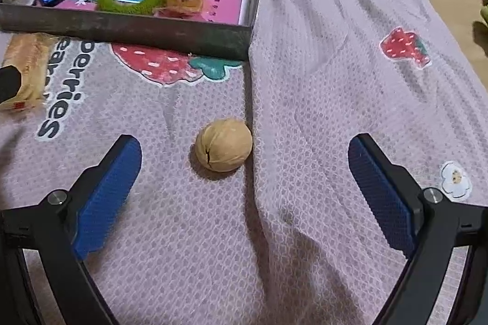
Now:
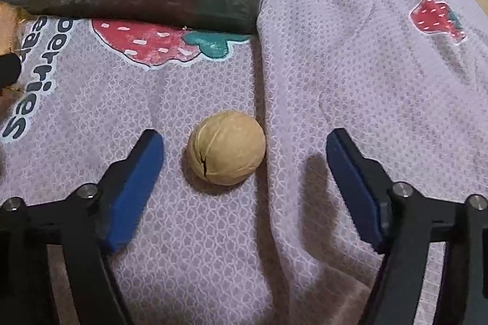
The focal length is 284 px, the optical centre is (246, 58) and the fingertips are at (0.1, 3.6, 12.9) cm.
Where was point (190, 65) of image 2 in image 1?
[195, 84]
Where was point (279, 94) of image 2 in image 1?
[264, 108]
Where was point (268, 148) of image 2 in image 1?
[254, 146]
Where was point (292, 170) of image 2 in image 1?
[272, 162]
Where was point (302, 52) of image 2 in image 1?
[283, 76]
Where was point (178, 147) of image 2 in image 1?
[187, 145]
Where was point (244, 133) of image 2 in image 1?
[237, 133]
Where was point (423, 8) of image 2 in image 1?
[393, 38]
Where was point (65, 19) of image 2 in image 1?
[87, 41]
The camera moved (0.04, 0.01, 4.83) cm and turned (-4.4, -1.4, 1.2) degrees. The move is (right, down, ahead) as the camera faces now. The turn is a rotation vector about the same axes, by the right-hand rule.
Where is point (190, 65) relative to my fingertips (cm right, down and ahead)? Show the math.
Match in image 1: (195, 84)
Lens distortion: small
Corrected for the turn = (195, 84) rotated by (4.4, 1.4, -1.2) degrees = (203, 63)
Parallax in x = 203 - 190 = 13 px
Pixels from centre = 203 - 246 = -43 px
Depth = (focal length · move right - pixels from centre · move ahead) / parallax = (284 · 0.04 - (-43) · 4.83) / 13 = (11.36 - (-207.69)) / 13 = 219.05 / 13 = 16.9 cm
Right of the camera = (x - centre x) · depth / focal length = (190 - 246) · 16.9 / 284 = -3.3 cm
Down from the camera = (y - centre y) · depth / focal length = (65 - 58) · 16.9 / 284 = 0.4 cm
From the fingertips = (right, down, depth) - fingertips = (-3.3, 0.4, 16.9) - (0.1, 3.6, 12.9) = (-3.4, -3.2, 4.0) cm
If I closed now, would that point be between the fingertips? no
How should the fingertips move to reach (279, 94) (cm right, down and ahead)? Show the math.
Match in image 1: (264, 108)
Lens distortion: small
Corrected for the turn = (264, 108) rotated by (4.4, 1.4, -1.2) degrees = (272, 85)
Parallax in y = 85 - 94 = -9 px, too small to triangulate
Depth by eye ≈ 14.8 cm
Right of the camera = (x - centre x) · depth / focal length = (279 - 246) · 14.8 / 284 = 1.7 cm
Down from the camera = (y - centre y) · depth / focal length = (94 - 58) · 14.8 / 284 = 1.9 cm
From the fingertips = (right, down, depth) - fingertips = (1.7, 1.9, 14.8) - (0.1, 3.6, 12.9) = (1.6, -1.7, 1.9) cm
If I closed now, would that point be between the fingertips? no
